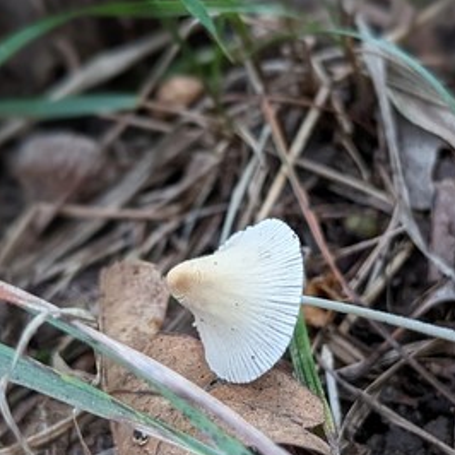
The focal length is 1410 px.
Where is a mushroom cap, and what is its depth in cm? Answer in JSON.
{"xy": [243, 298], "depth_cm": 18.9}
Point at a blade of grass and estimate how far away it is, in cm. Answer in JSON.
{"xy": [308, 368], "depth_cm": 19.6}
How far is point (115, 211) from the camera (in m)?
0.248
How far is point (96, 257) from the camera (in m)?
0.237
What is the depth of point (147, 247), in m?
0.233
